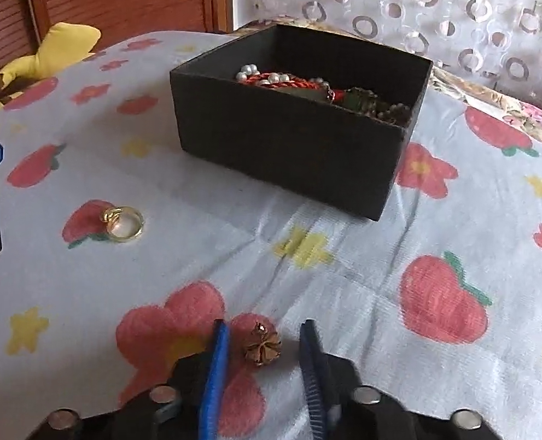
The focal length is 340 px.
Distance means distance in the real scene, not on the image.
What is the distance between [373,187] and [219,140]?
88mm

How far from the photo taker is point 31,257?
0.491 feet

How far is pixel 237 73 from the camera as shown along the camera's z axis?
220mm

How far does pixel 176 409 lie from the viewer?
0.070 m

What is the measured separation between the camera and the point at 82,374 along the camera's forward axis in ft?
0.362

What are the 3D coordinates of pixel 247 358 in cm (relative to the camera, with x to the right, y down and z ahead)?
(-0.9, 5.2, 12.0)

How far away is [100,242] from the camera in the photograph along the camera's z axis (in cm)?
15.7

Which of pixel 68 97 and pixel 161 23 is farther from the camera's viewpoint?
pixel 161 23

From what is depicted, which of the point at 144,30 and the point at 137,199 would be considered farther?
the point at 144,30

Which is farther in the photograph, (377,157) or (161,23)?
(161,23)

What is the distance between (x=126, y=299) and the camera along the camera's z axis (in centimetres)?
13.6

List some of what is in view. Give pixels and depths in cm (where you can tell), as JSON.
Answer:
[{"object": "gold ring", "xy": [124, 222]}, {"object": "yellow striped plush toy", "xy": [58, 44], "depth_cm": 51.3}, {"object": "small brown pendant", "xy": [263, 344], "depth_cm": 12.2}, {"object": "black open box", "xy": [283, 142], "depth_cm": 16.3}]

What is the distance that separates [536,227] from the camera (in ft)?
0.567

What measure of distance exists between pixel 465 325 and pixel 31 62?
2.560ft

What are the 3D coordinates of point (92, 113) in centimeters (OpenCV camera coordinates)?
(-15.5, -9.6, 25.5)

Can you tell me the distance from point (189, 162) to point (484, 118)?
0.896ft

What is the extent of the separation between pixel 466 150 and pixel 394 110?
77 mm

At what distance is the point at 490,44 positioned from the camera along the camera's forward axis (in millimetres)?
1398
